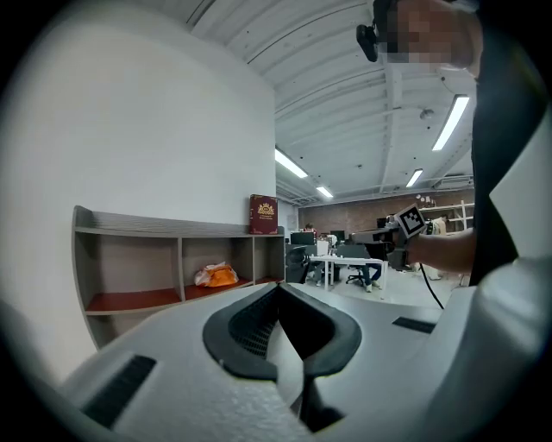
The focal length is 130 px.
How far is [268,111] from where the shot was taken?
3.326 feet

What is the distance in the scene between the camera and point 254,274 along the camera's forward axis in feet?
1.872

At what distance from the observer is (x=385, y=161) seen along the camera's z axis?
2.273 metres

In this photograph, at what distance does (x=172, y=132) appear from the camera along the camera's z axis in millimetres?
422

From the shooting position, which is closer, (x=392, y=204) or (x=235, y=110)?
(x=235, y=110)

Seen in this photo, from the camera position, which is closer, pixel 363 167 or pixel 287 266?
pixel 287 266

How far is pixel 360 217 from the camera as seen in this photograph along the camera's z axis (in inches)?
164.44

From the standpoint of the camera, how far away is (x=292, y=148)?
237.7 centimetres

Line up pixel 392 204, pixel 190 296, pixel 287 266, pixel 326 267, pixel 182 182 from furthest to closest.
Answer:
pixel 392 204 > pixel 326 267 > pixel 287 266 > pixel 182 182 > pixel 190 296

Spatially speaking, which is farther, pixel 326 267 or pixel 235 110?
pixel 326 267

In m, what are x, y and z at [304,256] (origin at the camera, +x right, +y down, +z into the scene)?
(0.296, 0.376, 1.234)

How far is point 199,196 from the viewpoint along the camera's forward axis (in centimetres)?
52.9

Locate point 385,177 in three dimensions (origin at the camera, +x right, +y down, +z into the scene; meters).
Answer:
(3.181, -1.179, 2.980)

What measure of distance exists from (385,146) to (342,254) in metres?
2.349

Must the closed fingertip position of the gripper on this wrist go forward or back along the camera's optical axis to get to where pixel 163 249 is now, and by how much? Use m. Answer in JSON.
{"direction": "forward", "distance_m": 0.286}

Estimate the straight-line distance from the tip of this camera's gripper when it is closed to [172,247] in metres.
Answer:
0.469

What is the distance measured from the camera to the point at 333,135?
195.9 cm

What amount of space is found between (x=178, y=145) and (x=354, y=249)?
2801mm

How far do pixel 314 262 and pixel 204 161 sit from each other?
336.2 centimetres

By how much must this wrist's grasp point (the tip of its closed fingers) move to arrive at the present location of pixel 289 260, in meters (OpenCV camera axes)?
(0.122, 0.318, 1.014)

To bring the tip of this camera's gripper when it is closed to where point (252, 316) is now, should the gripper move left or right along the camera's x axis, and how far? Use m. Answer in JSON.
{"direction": "left", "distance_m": 0.023}

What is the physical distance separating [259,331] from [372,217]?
5.202 metres

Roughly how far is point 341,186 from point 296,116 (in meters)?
3.249

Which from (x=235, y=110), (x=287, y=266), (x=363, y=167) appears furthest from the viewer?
(x=363, y=167)

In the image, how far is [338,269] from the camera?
3035 millimetres

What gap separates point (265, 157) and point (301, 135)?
1571 millimetres

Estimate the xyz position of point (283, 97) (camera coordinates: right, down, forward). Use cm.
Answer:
(10.8, -152.3, 129.8)
